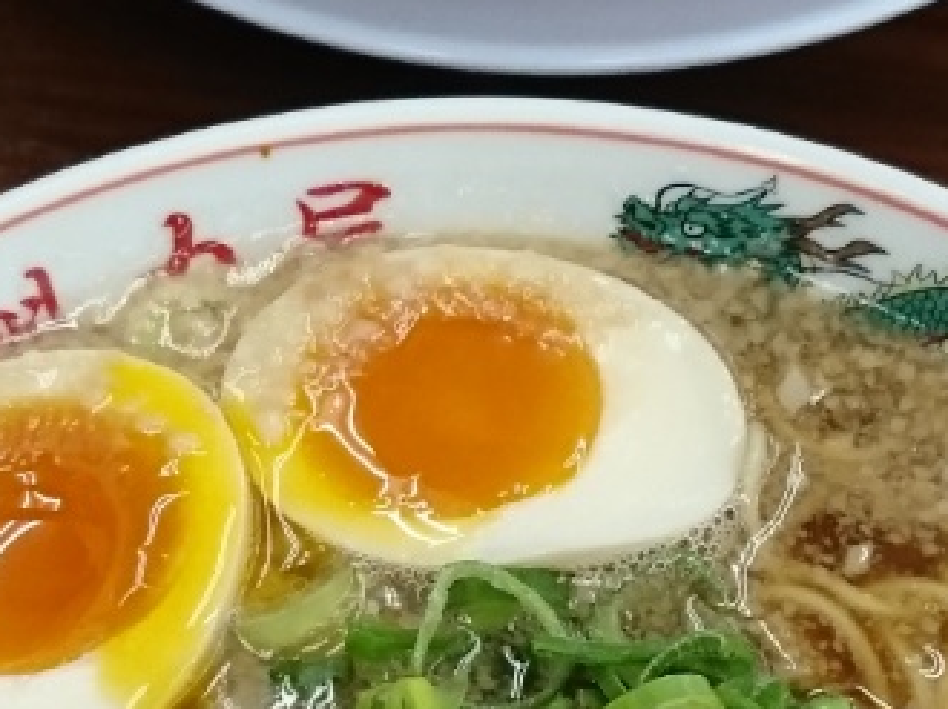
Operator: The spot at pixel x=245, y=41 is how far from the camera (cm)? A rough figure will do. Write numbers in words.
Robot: Forty-two centimetres
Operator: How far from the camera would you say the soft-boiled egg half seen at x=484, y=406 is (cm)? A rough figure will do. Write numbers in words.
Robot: Thirty-three centimetres
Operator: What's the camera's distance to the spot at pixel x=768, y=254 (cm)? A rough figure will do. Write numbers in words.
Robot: Thirty-three centimetres
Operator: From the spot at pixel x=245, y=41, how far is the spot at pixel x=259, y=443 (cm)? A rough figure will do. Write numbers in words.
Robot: Eleven centimetres
